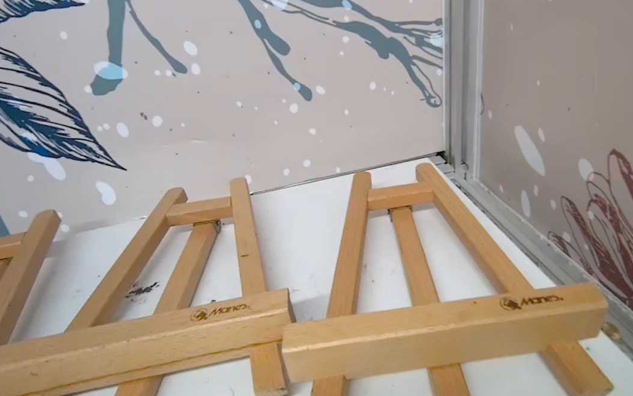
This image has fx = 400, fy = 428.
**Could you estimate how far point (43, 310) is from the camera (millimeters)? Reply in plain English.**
390 mm or so.

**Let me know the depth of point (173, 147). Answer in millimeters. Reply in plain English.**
Roughly 532 mm from the viewpoint.

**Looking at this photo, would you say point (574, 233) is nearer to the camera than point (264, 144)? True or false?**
True

